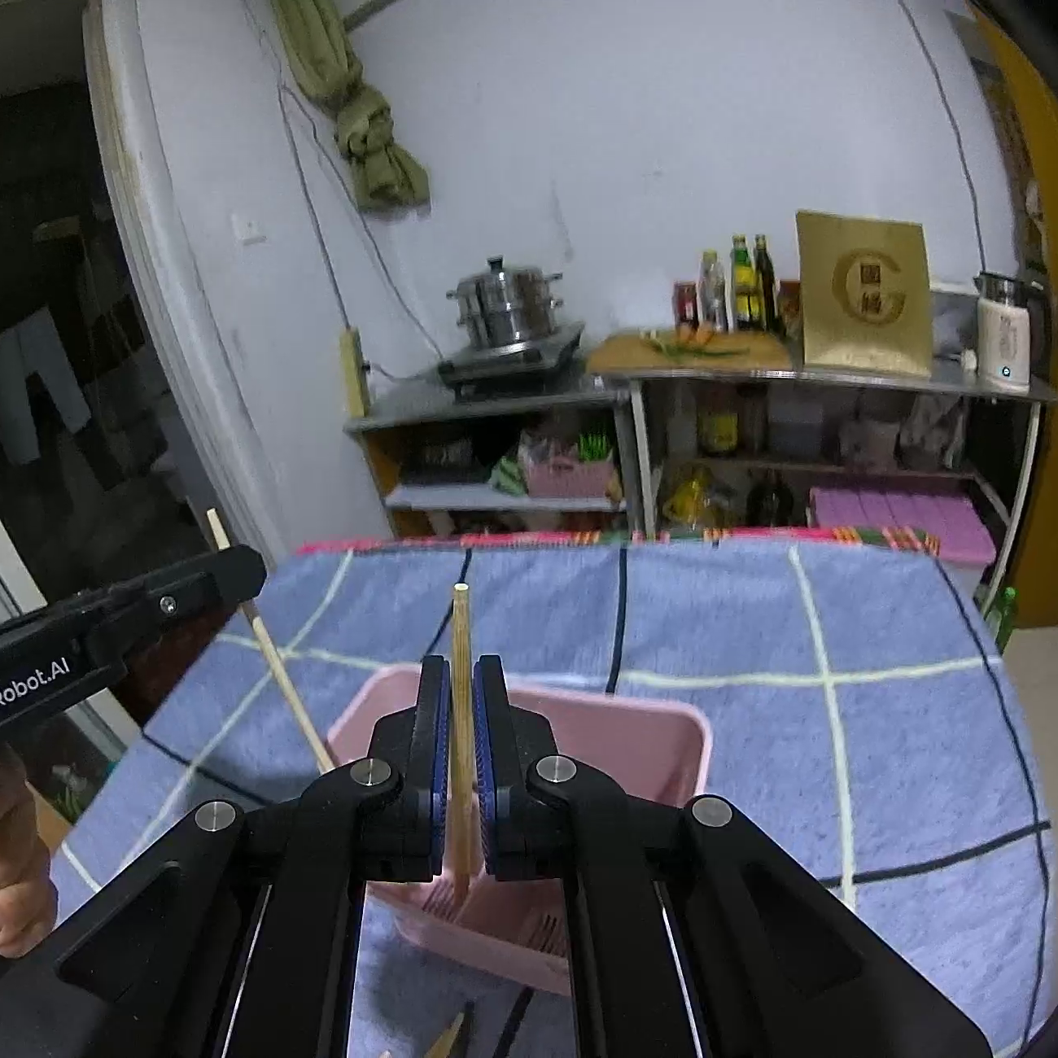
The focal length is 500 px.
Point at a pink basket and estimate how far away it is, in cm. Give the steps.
Pixel: (561, 479)
Endpoints: (524, 477), (614, 477)
Apparent span = 614 - 524 = 90 px
Actual span ≈ 21.7 cm
Distance = focal length · actual span / apparent span = 500 · 21.7 / 90 = 120.6 cm
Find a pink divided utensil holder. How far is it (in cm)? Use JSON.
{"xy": [510, 927], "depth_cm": 20.9}
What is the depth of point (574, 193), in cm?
111.8
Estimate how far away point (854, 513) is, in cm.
94.4
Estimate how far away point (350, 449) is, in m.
1.330
